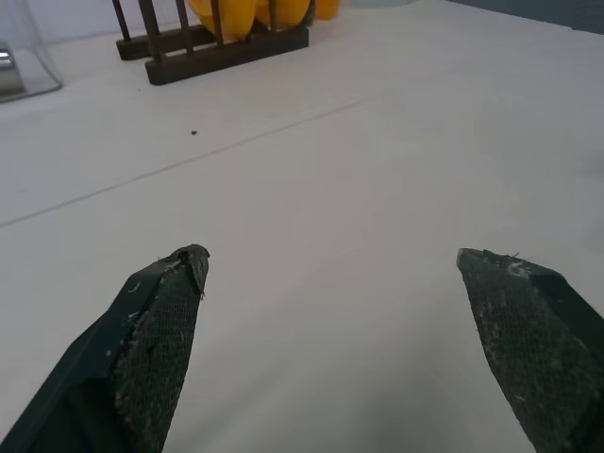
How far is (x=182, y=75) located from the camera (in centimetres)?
39.9

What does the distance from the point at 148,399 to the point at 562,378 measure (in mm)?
73

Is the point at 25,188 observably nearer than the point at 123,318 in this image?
No

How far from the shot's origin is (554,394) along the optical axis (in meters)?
0.07

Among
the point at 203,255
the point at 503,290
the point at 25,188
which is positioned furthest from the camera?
the point at 25,188

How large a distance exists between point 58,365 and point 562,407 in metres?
0.09

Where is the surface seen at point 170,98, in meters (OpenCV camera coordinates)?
(-0.129, -0.129, 0.365)

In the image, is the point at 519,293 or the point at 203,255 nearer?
the point at 519,293

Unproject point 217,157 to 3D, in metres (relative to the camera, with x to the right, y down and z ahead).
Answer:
(-0.062, -0.054, 0.278)

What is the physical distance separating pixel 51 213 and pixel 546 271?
264 mm

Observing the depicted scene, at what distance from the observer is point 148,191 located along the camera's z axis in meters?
0.25

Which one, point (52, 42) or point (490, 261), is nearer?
point (490, 261)

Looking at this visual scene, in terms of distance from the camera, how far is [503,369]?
81 millimetres

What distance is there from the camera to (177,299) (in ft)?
0.27

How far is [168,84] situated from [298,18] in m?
0.18

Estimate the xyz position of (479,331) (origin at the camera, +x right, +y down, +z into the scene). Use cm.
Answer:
(4.5, 2.6, 9.2)

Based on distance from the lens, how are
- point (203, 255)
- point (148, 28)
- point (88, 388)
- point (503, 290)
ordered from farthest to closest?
point (148, 28) > point (203, 255) > point (503, 290) > point (88, 388)

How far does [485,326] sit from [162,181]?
0.740ft

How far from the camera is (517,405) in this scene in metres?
0.08

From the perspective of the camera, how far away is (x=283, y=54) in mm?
450

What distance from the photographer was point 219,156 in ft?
0.92

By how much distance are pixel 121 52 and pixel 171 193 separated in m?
0.31

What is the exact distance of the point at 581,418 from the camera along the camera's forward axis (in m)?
0.06
